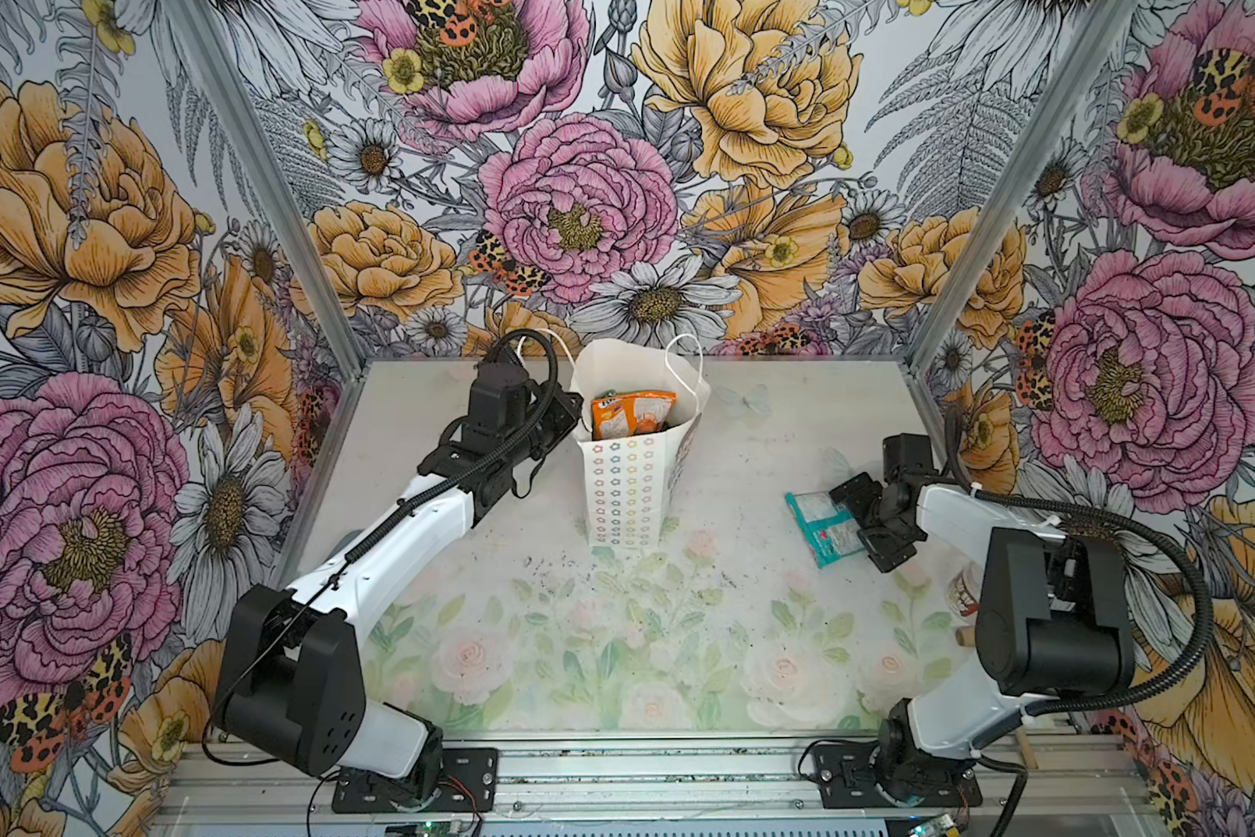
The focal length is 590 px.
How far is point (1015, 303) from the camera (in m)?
0.99
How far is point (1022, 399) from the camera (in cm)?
97.4
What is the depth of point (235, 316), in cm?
89.1
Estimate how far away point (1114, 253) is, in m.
0.80
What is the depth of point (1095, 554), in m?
0.49
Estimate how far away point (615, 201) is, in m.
1.01
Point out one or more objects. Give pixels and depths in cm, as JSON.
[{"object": "small green circuit board", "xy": [442, 830], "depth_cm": 71.9}]
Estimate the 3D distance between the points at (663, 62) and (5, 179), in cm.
76.0
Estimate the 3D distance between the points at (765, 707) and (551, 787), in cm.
30.3
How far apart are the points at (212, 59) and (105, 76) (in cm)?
17.8
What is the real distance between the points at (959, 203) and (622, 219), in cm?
57.9
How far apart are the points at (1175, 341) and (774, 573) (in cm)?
58.7
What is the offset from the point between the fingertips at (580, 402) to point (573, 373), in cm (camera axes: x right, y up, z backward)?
-1.0, 4.3, -0.5
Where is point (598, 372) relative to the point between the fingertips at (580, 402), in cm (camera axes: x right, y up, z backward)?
2.3, 5.1, -10.1
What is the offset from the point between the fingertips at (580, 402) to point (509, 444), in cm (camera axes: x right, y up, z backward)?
-5.9, -4.7, 24.2
